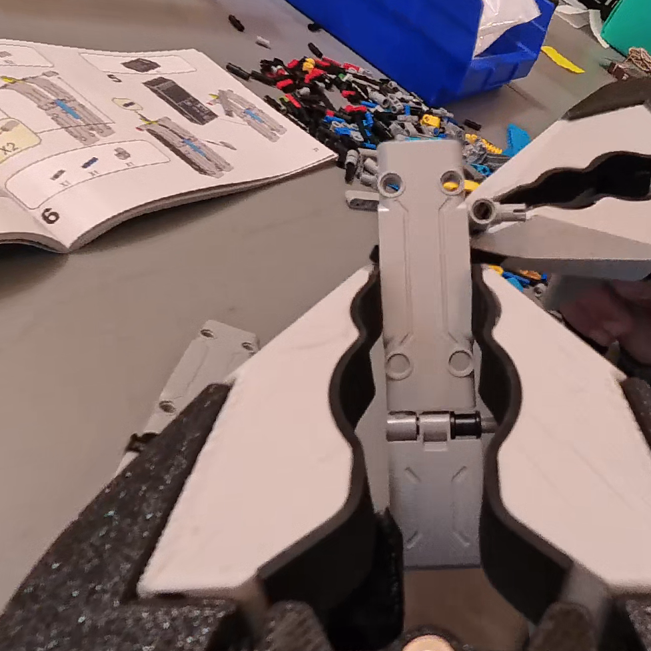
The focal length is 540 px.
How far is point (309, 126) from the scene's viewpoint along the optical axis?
382 millimetres

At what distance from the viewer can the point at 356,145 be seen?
383 millimetres

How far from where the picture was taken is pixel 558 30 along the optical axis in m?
1.038

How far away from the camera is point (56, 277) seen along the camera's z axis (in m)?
0.237

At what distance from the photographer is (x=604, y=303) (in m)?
0.228

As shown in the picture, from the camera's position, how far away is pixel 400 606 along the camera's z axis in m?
0.124

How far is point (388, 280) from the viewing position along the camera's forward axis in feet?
0.460

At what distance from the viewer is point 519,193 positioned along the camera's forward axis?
15.2cm
